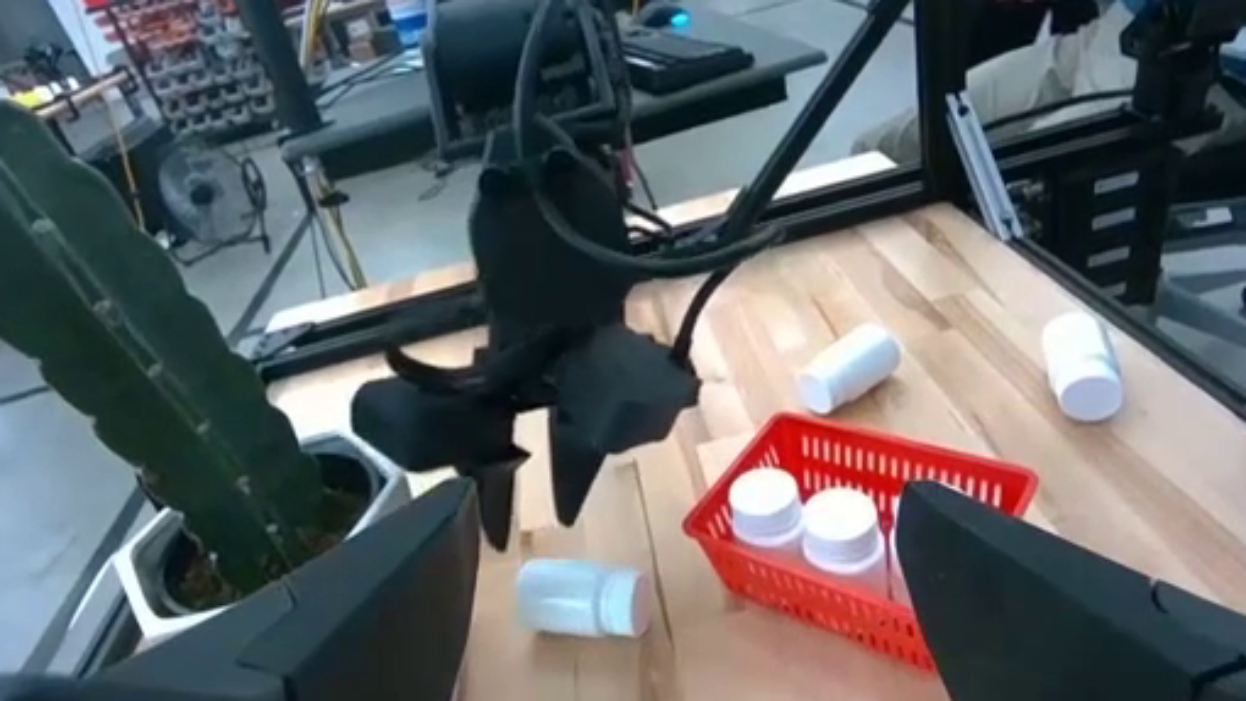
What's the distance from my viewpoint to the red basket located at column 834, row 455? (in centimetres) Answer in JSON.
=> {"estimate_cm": 44.1}
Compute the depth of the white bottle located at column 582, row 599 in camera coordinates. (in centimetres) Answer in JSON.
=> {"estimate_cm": 40.4}
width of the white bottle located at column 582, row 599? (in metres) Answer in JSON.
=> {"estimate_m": 0.037}
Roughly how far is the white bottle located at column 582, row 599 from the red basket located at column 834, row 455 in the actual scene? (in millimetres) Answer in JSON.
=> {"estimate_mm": 159}
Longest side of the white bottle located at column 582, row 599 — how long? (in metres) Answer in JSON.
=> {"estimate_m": 0.073}
